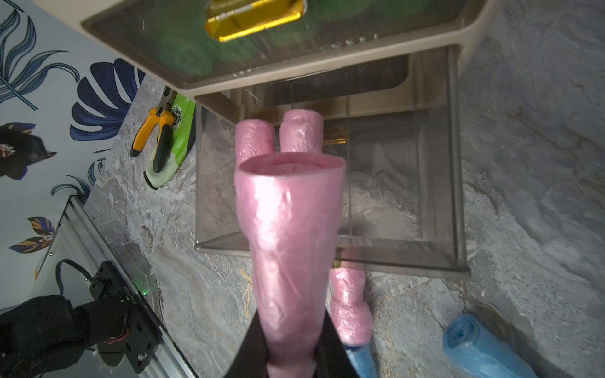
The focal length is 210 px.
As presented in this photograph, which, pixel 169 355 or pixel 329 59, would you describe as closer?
pixel 329 59

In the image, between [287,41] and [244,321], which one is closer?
[287,41]

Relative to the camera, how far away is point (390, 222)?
24.9 centimetres

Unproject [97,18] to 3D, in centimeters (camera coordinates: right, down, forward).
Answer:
(-11.0, -8.8, 11.9)

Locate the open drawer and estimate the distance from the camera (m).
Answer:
(455, 196), 0.108 m

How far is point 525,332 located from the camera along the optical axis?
19.9 centimetres

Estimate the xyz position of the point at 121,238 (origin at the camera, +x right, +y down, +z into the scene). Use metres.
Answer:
(-0.339, 0.099, 0.419)

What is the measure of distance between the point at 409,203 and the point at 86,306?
1.642 ft

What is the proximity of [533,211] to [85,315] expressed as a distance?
58.9 cm

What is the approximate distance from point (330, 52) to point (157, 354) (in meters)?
0.48

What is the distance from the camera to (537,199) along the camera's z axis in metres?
0.21

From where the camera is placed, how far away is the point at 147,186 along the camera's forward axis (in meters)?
0.41

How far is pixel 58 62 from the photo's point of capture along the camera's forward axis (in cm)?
38.8

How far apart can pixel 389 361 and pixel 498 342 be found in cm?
10.4

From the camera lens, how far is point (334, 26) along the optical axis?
11.0cm

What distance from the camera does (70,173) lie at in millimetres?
477

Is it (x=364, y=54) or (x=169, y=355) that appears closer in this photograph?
(x=364, y=54)

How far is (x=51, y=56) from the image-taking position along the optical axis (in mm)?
378
